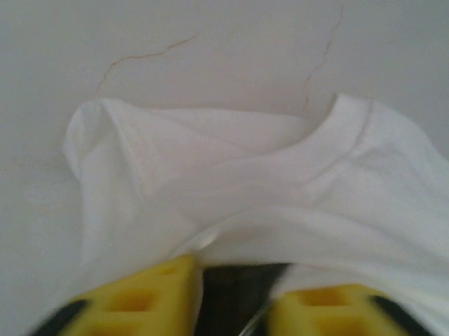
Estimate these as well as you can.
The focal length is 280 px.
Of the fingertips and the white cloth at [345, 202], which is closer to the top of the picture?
The white cloth at [345, 202] is nearer the top of the picture than the fingertips.
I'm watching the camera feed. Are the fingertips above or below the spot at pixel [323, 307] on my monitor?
In the picture, the fingertips are above the spot at pixel [323, 307].
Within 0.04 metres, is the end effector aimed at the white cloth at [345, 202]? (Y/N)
N
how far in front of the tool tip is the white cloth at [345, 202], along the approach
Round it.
9 centimetres from the fingertips.
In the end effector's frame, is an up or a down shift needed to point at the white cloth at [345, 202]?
Shift down.
